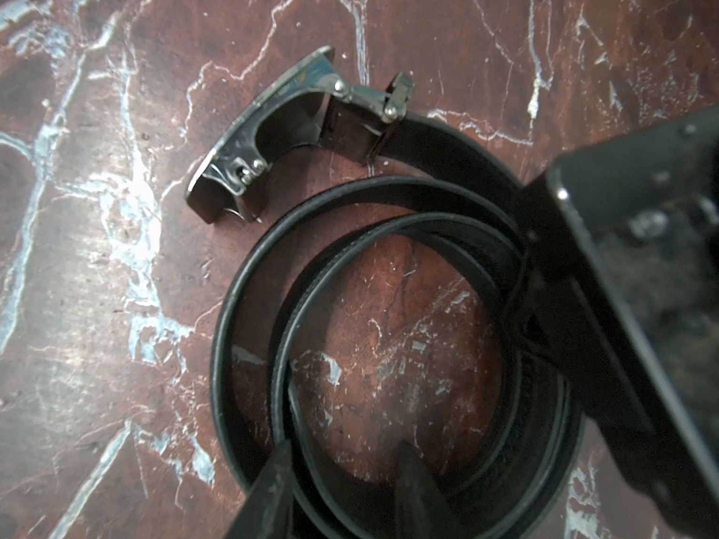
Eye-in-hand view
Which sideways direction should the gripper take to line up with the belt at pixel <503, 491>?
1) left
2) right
2) right
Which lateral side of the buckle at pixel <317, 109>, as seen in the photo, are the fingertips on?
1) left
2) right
2) right
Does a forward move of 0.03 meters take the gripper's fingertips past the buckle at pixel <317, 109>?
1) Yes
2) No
2) No
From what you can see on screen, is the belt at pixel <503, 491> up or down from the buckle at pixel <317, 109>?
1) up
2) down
2) down
